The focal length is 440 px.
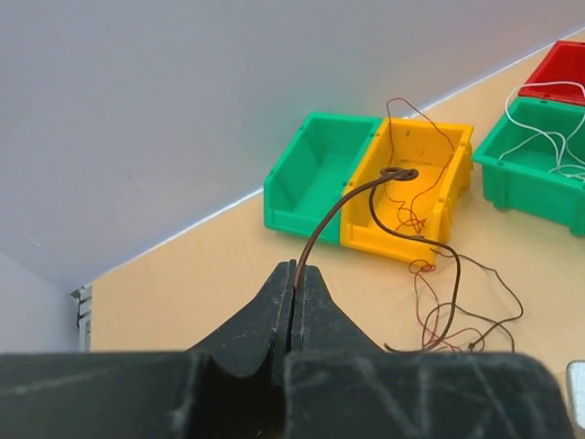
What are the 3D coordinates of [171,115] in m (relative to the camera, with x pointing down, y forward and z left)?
(-0.138, 0.589, 0.159)

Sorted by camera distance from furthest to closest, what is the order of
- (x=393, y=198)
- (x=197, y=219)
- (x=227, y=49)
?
(x=197, y=219) → (x=393, y=198) → (x=227, y=49)

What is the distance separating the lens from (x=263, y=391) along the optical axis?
0.059 m

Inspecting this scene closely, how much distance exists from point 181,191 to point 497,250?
0.449m

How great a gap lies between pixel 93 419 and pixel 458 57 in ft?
2.394

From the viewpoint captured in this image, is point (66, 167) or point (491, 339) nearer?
point (491, 339)

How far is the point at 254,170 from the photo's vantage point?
687mm

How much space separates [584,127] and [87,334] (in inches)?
28.42

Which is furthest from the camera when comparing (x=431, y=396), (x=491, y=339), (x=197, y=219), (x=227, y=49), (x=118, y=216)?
(x=197, y=219)

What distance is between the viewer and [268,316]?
0.096 m

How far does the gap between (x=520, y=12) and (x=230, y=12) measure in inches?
16.99

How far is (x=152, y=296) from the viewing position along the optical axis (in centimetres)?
64.8

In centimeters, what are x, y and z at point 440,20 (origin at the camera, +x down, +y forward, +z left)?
(-28.0, 60.8, -20.9)

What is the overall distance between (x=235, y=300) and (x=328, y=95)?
0.319 meters

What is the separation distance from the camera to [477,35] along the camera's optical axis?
64.0 centimetres

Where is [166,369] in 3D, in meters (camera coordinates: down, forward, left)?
(0.011, 0.034, 0.010)

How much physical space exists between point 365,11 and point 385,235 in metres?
0.296

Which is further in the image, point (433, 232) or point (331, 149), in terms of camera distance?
point (331, 149)

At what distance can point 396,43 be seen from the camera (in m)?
0.613

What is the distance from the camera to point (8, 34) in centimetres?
47.6

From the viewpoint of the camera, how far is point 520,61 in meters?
0.683

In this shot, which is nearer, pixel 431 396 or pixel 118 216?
pixel 431 396

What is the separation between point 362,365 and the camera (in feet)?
0.107
